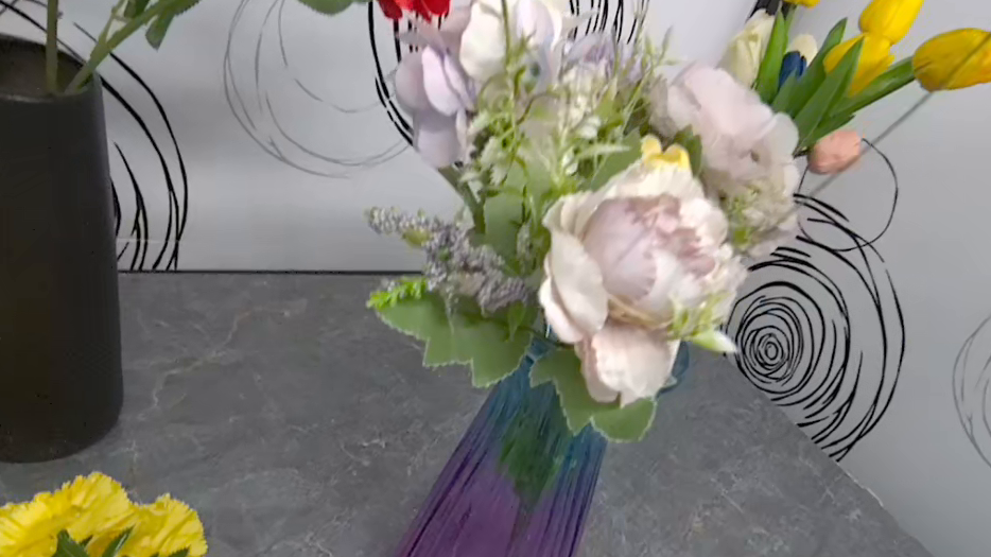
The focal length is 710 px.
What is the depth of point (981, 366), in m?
0.710
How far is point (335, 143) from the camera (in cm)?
68.6
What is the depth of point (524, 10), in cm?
25.0
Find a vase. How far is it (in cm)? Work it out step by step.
Pixel: (23, 280)
Edges: (11, 40), (33, 460)
Size in the image = √((33 - 11)² + (460 - 40)²) = 421 px
Physical size ≈ 21.9 cm
Distance from the camera = focal length × physical size / size in the image = 710 × 21.9 / 421 = 36.9 cm
